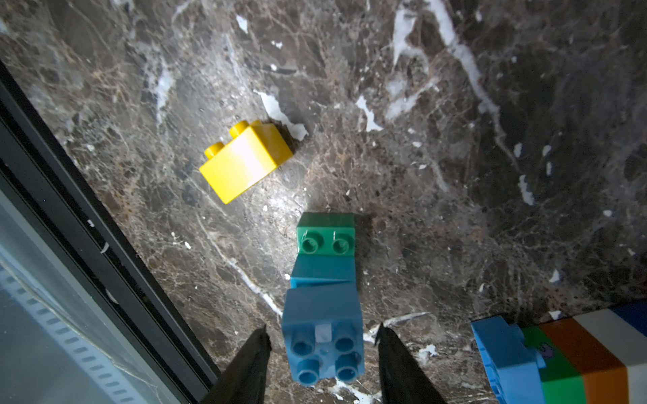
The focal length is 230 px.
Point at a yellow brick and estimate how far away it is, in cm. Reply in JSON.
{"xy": [241, 162], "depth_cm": 9.9}
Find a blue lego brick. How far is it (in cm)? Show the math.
Position in the image: (322, 313)
Opposite edges: (284, 338), (362, 331)
Span in the image = √((362 − 284)² + (338 − 331)²) = 78 px
Physical span ≈ 2.9 cm
Depth = focal length × physical span ÷ span in the image = 230 × 2.9 ÷ 78 = 8.6 cm
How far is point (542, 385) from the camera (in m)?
0.125
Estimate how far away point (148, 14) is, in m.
0.111
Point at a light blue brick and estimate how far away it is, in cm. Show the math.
Position in the image: (317, 270)
Opposite edges: (292, 271), (355, 268)
Span in the image = √((355 − 292)² + (271 − 268)²) = 63 px
Physical span ≈ 3.1 cm
Depth = focal length × physical span ÷ span in the image = 230 × 3.1 ÷ 63 = 11.3 cm
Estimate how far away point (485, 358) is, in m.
0.160
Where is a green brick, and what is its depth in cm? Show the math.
Position in the image: (324, 230)
Opposite edges: (296, 233), (354, 234)
Span in the image = √((354 − 296)² + (234 − 233)²) = 58 px
Physical span ≈ 3.0 cm
Depth = focal length × physical span ÷ span in the image = 230 × 3.0 ÷ 58 = 11.9 cm
